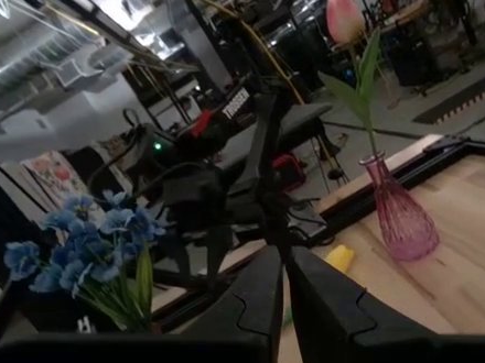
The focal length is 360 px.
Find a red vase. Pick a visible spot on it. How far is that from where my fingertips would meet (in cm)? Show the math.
Where the fingertips would meet: pixel (288, 260), depth: about 10.9 cm
Red vase: pixel (408, 230), depth: about 45.4 cm
Forward = object depth - fingertip depth = 45.4 - 10.9 = 34.5 cm
Right of the fingertips: about 18.6 cm
Down from the fingertips: about 2.0 cm
Straight-line distance = sqrt(forward^2 + right^2 + down^2) = sqrt(34.5^2 + 18.6^2 + 2.0^2) = 39.2 cm
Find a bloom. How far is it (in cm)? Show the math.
Position in the image: (21, 257)
Opposite edges: (21, 243), (21, 278)
Apparent span = 278 - 243 = 35 px
Actual span: about 3.2 cm
Depth = focal length * actual span / apparent span = 360 * 3.2 / 35 = 32.9 cm
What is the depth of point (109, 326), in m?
0.636
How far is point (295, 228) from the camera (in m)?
0.650
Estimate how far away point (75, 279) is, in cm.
32.9
